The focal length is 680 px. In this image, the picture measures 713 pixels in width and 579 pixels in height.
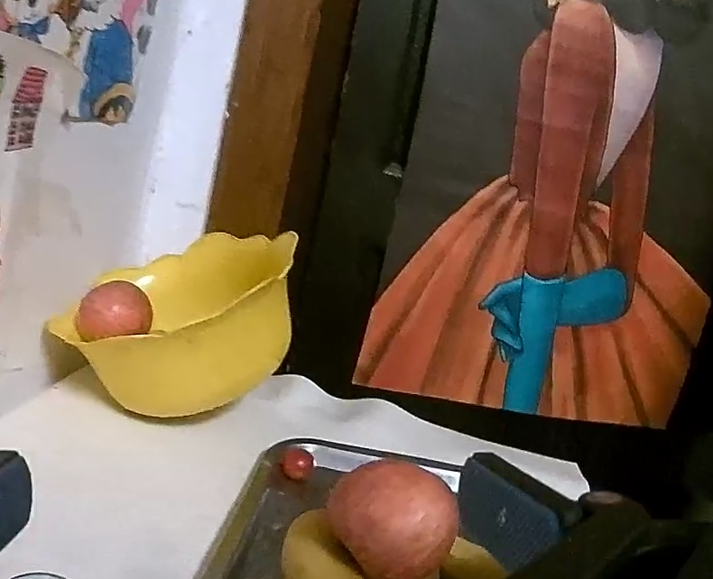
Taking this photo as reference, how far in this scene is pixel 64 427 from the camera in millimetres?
482

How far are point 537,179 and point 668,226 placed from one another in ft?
0.844

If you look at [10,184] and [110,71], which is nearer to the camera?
[10,184]

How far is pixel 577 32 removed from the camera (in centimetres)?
91.0

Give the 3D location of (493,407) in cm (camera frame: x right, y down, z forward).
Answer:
(21.8, 18.2, 102.9)

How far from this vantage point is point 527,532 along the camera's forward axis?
11.4 cm

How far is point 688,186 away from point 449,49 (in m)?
0.459

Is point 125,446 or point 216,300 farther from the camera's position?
point 216,300

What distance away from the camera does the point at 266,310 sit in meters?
0.512

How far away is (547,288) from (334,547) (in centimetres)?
74.1

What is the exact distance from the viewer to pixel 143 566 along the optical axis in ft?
1.157

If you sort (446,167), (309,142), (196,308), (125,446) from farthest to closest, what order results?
(446,167)
(309,142)
(196,308)
(125,446)

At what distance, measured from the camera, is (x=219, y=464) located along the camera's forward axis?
0.498 metres

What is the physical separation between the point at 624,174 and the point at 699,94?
207 millimetres

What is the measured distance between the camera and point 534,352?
1.016m

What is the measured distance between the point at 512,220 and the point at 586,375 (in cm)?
29.2

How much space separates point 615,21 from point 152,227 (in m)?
0.746

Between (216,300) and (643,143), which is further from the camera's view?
(643,143)

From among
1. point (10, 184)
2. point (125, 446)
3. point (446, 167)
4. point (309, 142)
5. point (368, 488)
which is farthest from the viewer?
point (446, 167)

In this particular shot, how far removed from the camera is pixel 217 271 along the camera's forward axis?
63.2 cm

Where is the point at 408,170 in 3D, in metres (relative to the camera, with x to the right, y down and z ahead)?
(0.074, -0.164, 0.918)

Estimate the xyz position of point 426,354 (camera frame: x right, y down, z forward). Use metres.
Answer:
(0.105, 0.096, 0.991)

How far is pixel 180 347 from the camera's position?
472 millimetres
